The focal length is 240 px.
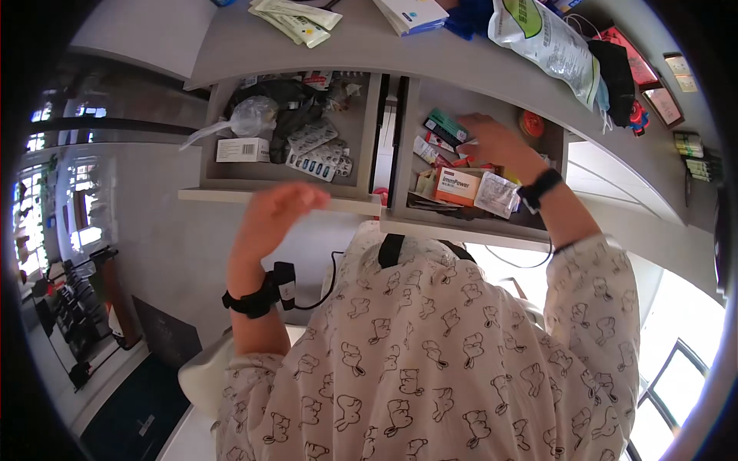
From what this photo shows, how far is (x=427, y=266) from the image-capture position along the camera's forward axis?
0.921 ft

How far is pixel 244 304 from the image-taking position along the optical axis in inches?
10.36

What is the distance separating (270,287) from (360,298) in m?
0.123

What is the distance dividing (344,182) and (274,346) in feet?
1.020

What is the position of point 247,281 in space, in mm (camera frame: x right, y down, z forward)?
(-151, 52, 252)

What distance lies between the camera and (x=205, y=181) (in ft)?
1.165

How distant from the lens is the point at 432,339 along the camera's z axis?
211 mm

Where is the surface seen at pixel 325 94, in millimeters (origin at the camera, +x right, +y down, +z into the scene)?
(-90, -273, 382)

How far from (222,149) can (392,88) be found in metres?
0.367

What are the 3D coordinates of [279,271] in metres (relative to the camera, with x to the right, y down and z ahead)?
(-0.125, 0.045, 0.296)

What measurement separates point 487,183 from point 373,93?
10.02 inches

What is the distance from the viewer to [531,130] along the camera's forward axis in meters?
0.381

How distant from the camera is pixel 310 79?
36.8 cm

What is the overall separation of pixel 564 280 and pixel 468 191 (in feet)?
0.762

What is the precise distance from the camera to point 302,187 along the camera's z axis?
0.253 metres

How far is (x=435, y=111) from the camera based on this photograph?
0.401 meters

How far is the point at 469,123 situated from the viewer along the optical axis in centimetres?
36.0
